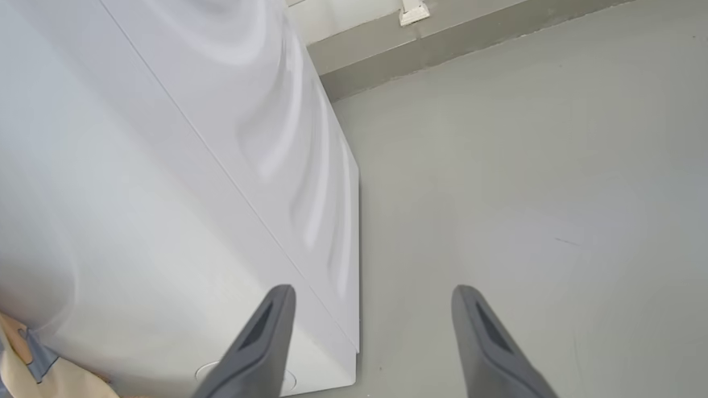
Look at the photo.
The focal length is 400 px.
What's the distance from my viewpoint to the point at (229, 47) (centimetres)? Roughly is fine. 32 centimetres
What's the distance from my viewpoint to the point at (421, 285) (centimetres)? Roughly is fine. 48 centimetres
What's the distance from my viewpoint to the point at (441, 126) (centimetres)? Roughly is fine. 69 centimetres
